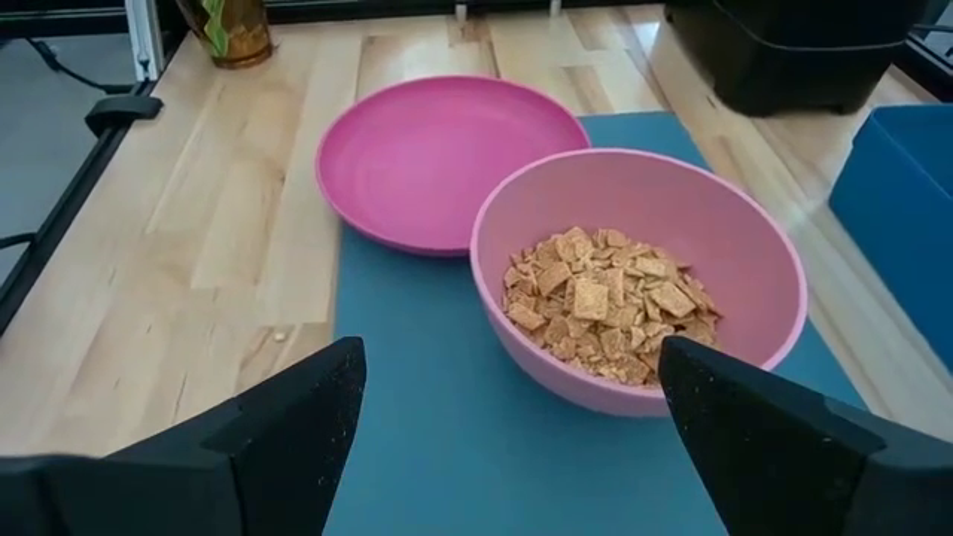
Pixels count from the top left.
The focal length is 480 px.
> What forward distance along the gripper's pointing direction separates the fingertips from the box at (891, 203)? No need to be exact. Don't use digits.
One hundred ninety-three millimetres.
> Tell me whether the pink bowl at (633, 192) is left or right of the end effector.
Right.
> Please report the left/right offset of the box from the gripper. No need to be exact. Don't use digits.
Right by two hundred forty-six millimetres.
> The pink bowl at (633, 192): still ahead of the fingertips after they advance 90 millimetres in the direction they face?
Yes.
